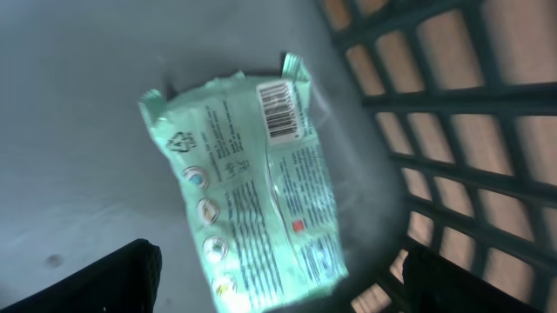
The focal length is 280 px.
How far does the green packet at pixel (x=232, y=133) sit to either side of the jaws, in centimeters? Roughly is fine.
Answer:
2 cm to the left
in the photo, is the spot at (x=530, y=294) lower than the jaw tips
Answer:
yes
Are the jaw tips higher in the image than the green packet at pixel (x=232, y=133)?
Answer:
no
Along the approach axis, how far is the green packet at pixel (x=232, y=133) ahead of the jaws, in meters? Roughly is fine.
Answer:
approx. 0.05 m
